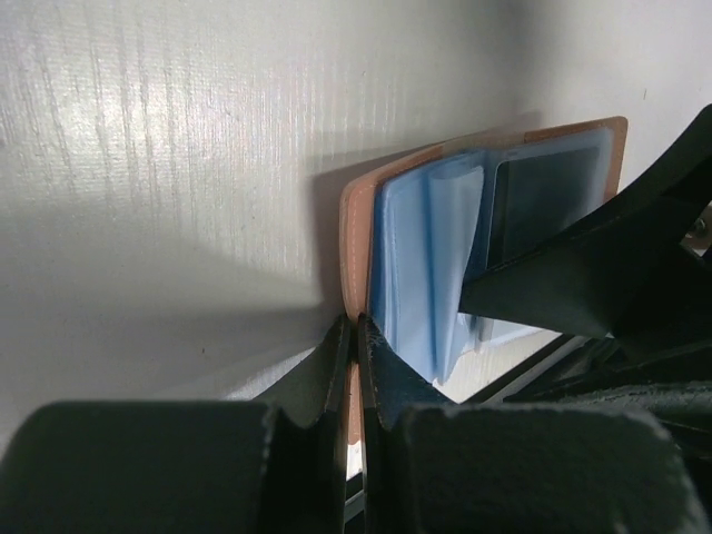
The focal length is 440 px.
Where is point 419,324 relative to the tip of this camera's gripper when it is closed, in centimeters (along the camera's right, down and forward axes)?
(2.5, 0.2, 1.7)

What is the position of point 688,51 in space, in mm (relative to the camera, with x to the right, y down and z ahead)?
(259, -175, 340)

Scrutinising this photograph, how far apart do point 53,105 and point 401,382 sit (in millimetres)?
83

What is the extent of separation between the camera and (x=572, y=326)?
0.619 ft

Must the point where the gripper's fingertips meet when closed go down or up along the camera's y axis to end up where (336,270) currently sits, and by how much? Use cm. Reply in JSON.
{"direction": "up", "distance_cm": 1.8}

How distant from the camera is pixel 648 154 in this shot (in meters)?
0.345

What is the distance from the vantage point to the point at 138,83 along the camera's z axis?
0.286 ft

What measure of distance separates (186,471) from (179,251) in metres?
0.081

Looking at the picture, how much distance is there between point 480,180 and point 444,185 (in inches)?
0.86

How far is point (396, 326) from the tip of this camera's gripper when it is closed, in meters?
0.017

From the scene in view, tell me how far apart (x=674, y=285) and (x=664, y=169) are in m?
0.046

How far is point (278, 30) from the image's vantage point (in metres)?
0.104

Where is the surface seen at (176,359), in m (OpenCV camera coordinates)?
(-0.047, 0.022, 0.111)

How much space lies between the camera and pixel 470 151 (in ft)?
0.537

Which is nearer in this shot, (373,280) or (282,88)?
(282,88)

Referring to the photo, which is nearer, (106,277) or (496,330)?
(106,277)

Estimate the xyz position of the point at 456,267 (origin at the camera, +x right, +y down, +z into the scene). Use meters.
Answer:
(0.037, -0.003, 0.168)

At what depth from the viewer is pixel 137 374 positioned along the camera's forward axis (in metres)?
0.105

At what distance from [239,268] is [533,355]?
243 mm

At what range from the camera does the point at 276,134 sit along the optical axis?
11.2cm

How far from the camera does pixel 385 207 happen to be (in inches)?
5.34

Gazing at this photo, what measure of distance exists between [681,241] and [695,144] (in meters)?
0.037

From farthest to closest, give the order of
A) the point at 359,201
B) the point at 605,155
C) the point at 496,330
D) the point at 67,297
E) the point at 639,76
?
the point at 639,76 > the point at 496,330 > the point at 605,155 > the point at 359,201 > the point at 67,297

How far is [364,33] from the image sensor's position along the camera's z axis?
0.122 meters

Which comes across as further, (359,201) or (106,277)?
(359,201)

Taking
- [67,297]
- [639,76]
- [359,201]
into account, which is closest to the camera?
[67,297]

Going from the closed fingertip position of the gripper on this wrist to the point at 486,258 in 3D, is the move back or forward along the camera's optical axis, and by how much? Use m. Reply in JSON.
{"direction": "forward", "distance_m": 0.033}
